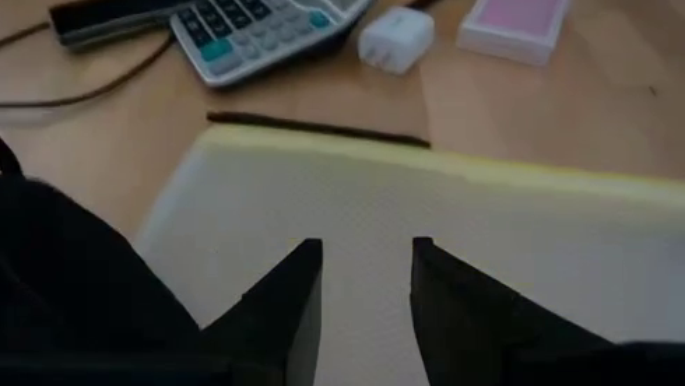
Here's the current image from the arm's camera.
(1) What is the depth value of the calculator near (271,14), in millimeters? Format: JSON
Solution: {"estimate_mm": 351}
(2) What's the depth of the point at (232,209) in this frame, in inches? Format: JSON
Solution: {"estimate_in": 9.8}
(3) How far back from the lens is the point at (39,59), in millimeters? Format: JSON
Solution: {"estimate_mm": 360}
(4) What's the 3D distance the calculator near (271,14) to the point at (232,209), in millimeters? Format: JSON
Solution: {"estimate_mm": 182}
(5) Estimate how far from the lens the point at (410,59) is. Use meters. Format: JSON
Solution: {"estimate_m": 0.330}
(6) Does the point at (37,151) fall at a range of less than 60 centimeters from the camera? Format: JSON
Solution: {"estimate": true}
